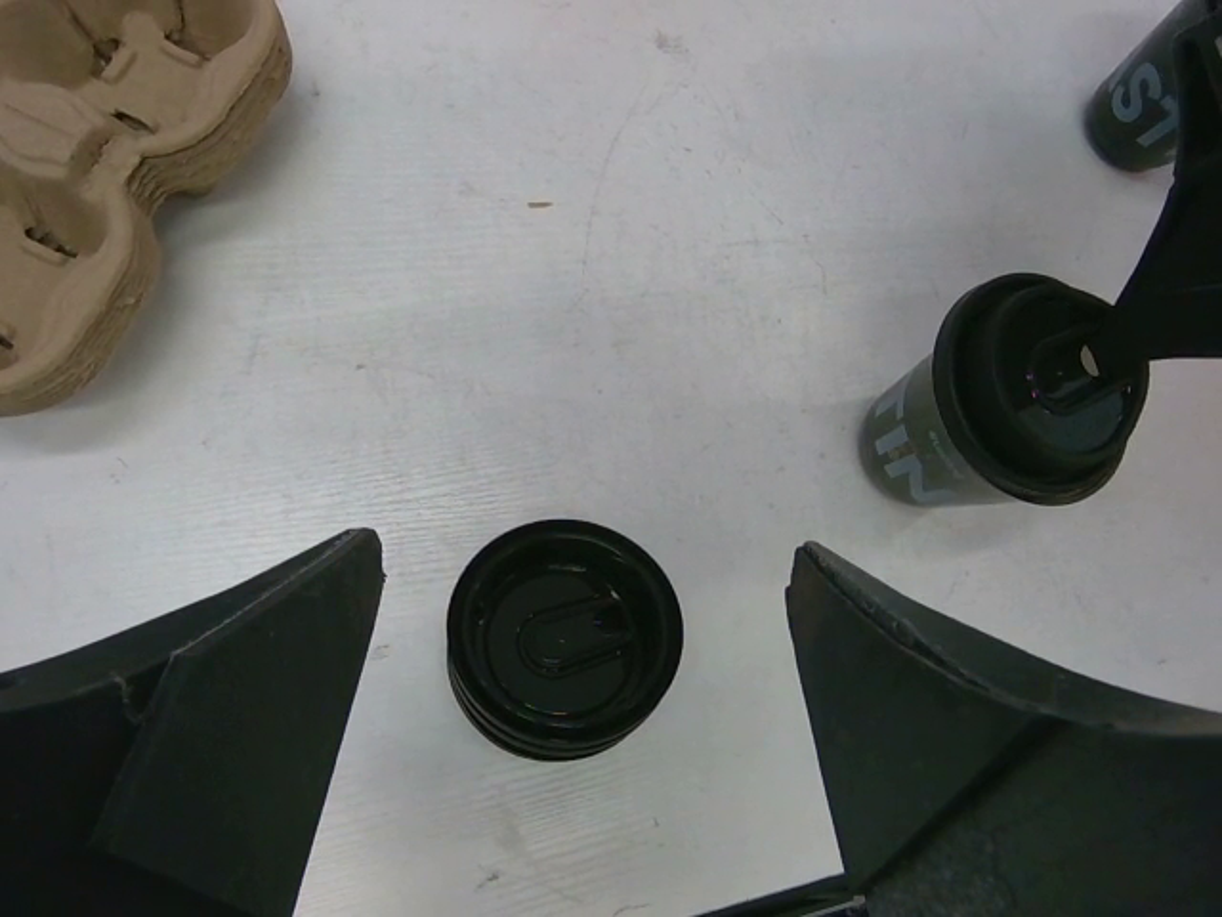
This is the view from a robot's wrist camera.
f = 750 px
What is the distance between the camera and the black lid at (566, 625), in millimetres? No need to be exact. 298 mm
What is the distance between the camera and the brown cup carrier at (134, 100), in millimetres? No need to be exact. 324 mm
I'm curious how wide the black lid at (566, 625) is. (in millimetres) No need to be exact. 88 mm
Tell me the distance between the brown cup carrier at (134, 100) and the black lid at (566, 625). (in millimetres) No need to be exact. 294 mm
